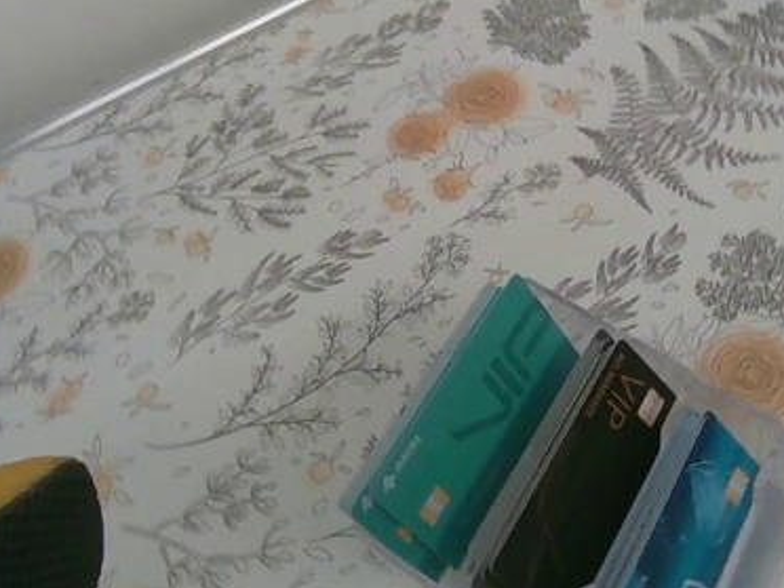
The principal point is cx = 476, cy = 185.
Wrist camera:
In cm, how far is the black card from the fingertips along x, y and z, given camera axes x right, y down, z forward? Positive values mean it lies in that axis's positive direction from the fingertips.
Answer:
[2.2, 7.7, 16.2]
